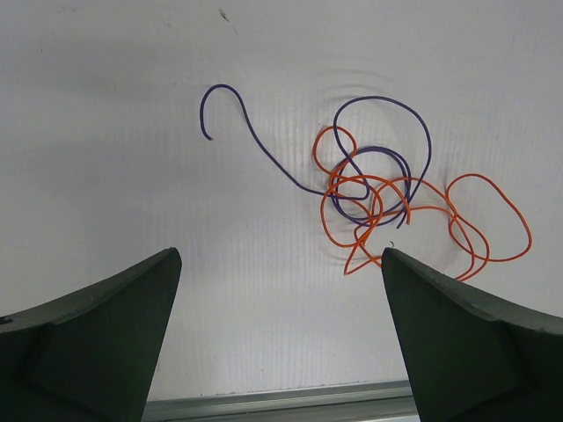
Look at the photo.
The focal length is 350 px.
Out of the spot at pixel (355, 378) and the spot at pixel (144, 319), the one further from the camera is the spot at pixel (355, 378).
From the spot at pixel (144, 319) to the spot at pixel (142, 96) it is 6 inches.
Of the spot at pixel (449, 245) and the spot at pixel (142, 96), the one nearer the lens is the spot at pixel (142, 96).
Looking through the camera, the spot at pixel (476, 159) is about 10 inches away.
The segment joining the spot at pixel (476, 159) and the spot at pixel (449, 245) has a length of 3 inches.
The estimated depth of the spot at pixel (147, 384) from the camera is 5 inches.
